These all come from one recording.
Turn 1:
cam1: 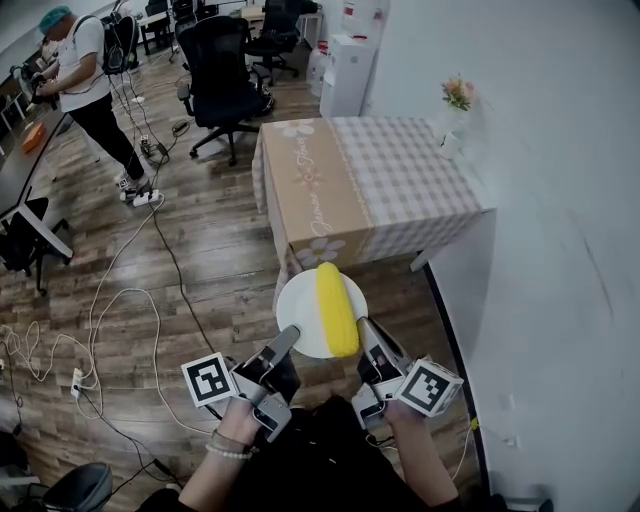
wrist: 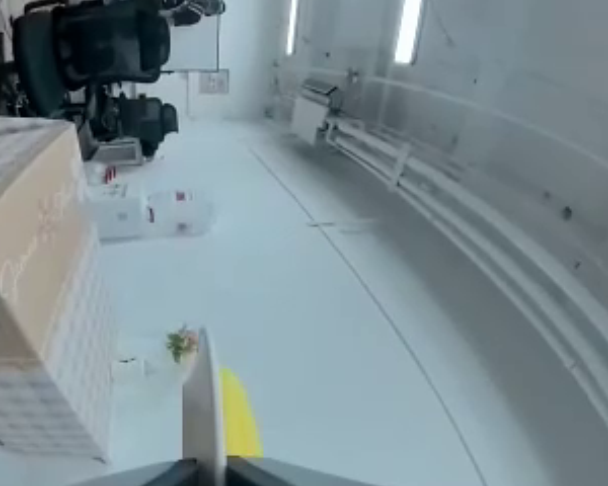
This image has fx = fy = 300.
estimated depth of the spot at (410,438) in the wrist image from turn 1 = 4 feet
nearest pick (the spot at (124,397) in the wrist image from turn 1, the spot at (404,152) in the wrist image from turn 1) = the spot at (124,397) in the wrist image from turn 1
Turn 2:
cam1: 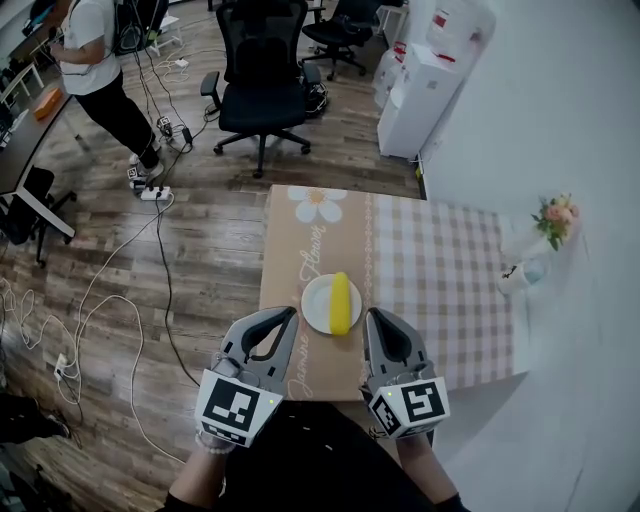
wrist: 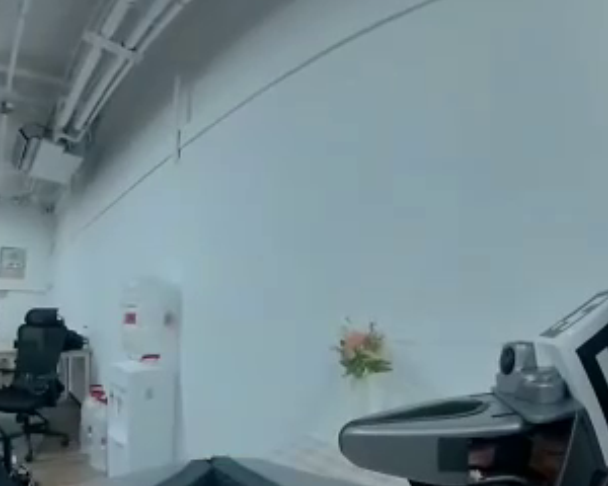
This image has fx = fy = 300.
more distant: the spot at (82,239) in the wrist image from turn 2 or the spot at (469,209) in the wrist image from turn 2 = the spot at (82,239) in the wrist image from turn 2
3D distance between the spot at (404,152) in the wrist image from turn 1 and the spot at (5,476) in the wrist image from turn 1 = 9 feet
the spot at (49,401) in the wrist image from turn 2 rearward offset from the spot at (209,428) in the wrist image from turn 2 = 1 foot
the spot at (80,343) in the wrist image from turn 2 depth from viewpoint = 7 feet
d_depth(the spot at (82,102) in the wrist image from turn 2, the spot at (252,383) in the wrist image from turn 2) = 3 feet
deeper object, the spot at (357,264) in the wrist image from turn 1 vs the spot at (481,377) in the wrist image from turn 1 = the spot at (357,264) in the wrist image from turn 1
